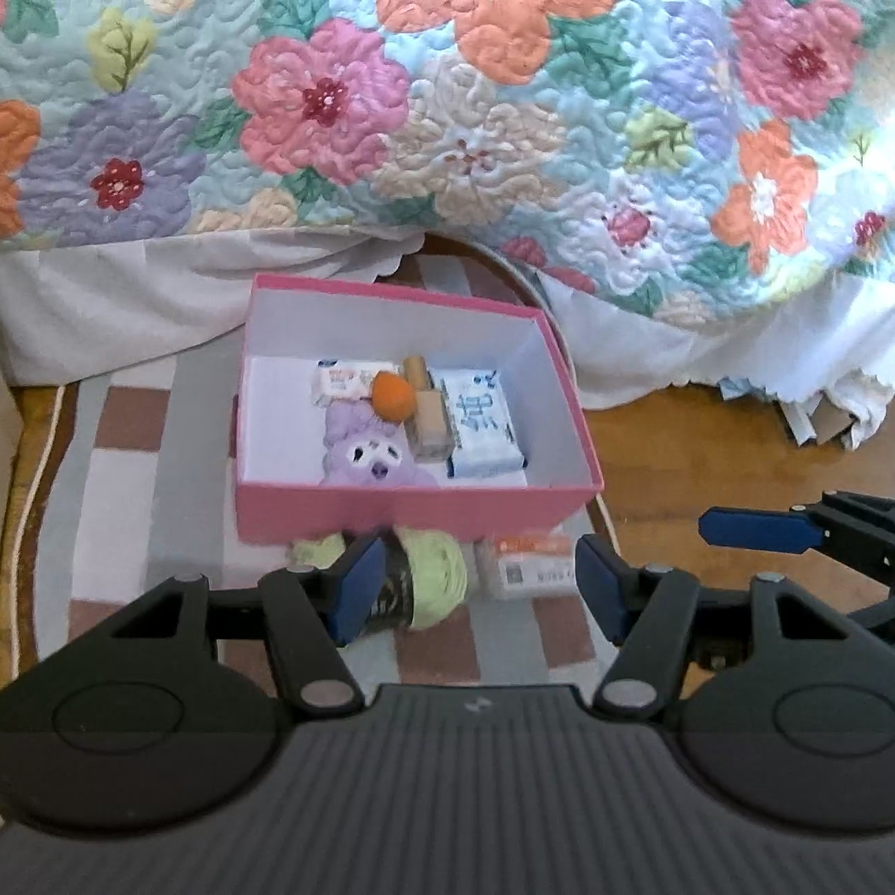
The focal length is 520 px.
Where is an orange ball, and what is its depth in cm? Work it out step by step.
Pixel: (391, 396)
Endpoints: (394, 372), (394, 423)
Size in the image = 423 - 372 = 51 px
Actual size ≈ 4.6 cm
Distance from the camera = focal length · actual size / size in the image = 520 · 4.6 / 51 = 46.9 cm
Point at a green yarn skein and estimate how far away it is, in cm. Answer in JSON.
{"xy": [432, 578], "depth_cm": 35.4}
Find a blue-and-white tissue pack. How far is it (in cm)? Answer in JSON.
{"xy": [484, 427], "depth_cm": 51.4}
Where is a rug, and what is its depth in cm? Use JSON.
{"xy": [124, 482], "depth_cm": 35.5}
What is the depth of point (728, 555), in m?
0.591
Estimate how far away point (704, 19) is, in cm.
27.4
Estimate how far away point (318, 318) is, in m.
0.452
